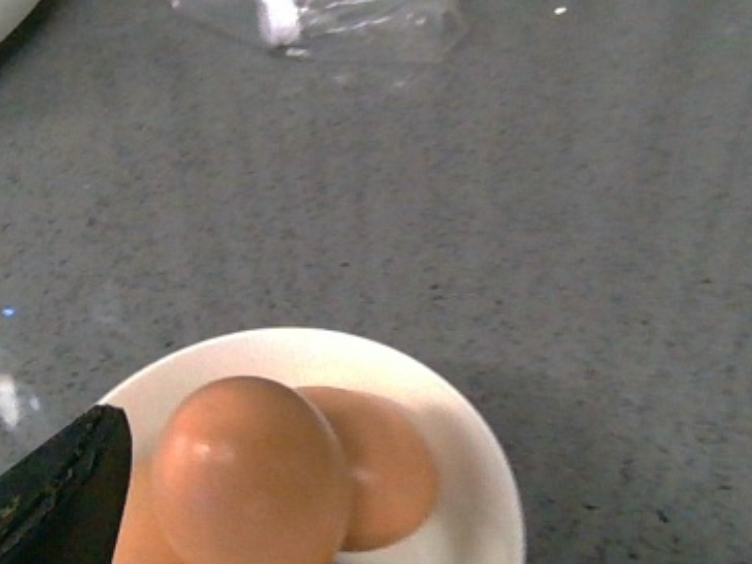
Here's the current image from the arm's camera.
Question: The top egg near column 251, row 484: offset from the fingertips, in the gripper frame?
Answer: 0.035 meters left / 0.055 meters down / 0.044 meters forward

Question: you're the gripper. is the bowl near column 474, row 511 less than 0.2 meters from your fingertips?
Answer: yes

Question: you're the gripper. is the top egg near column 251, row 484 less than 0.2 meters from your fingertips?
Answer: yes

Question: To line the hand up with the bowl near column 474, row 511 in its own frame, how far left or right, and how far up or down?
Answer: 0.015 meters right / 0.092 meters down

